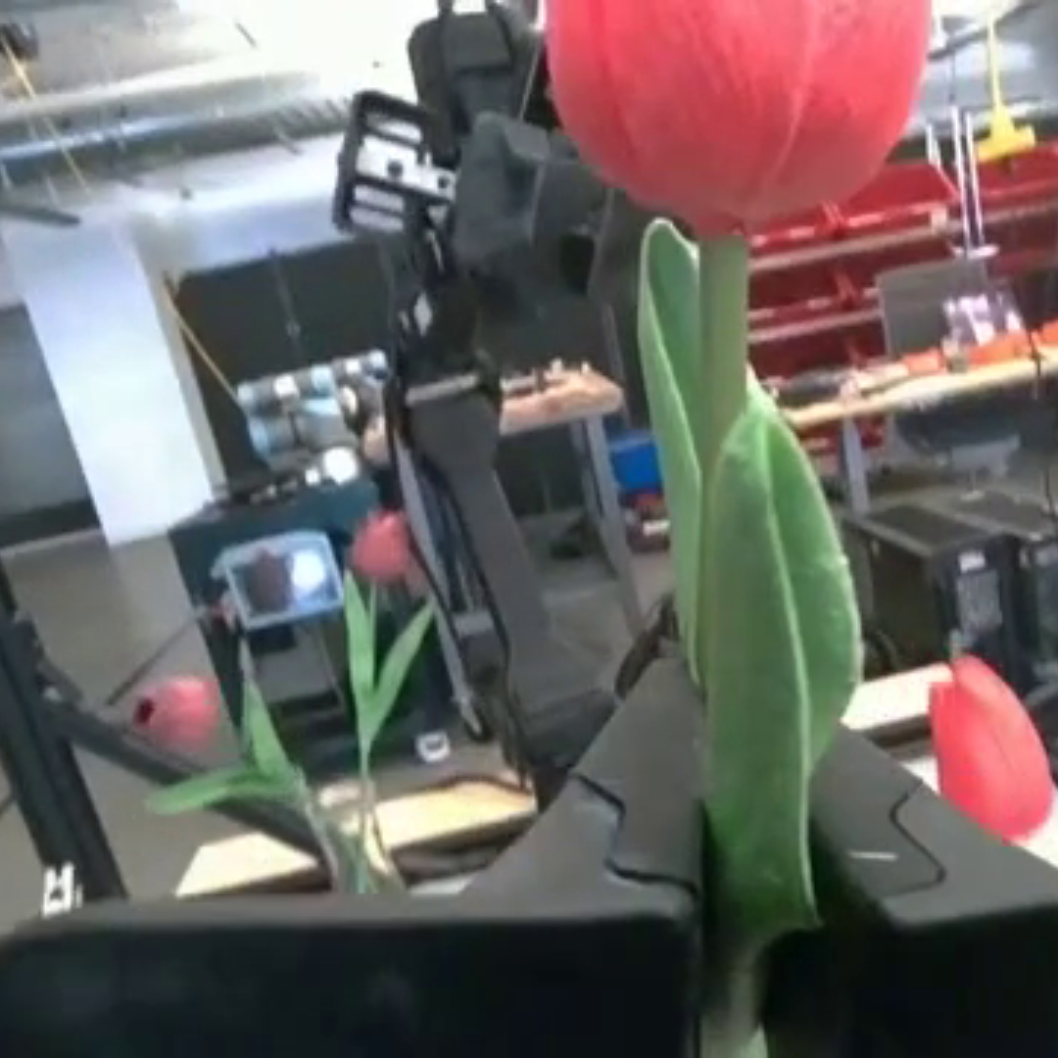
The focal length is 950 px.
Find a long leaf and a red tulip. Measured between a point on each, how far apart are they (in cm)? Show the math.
Long leaf: at (374, 706), depth ~ 62.8 cm
Red tulip: at (733, 101), depth ~ 7.5 cm
Gap in the image plane ~ 23.0 cm
Depth gap = 62.8 - 7.5 = 55.3 cm
Distance = sqrt(gap in the image plane**2 + depth gap**2) = sqrt(23.0**2 + 55.3**2) = 59.9 cm
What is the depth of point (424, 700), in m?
2.916
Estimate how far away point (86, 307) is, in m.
5.058
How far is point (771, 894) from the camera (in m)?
0.071
